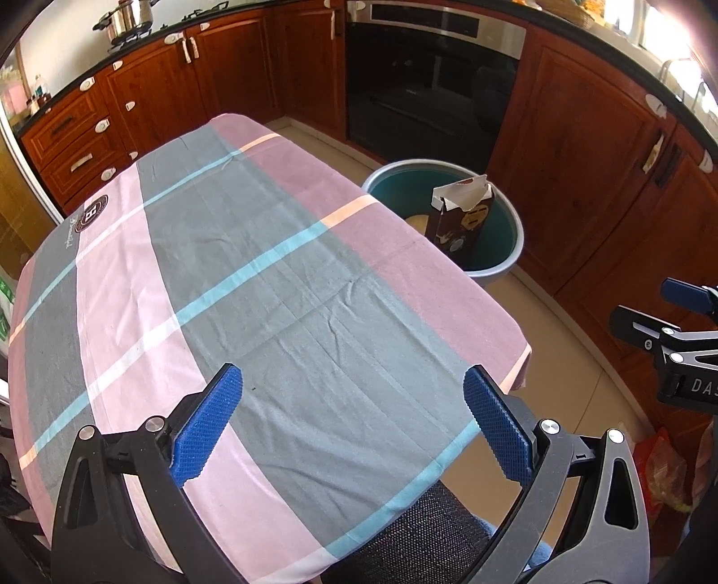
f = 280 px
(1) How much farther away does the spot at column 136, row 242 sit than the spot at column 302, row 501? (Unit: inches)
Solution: about 4.3 in
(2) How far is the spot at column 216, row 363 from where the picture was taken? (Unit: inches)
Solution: about 7.0 in
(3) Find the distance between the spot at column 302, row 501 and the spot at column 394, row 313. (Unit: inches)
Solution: about 5.7 in
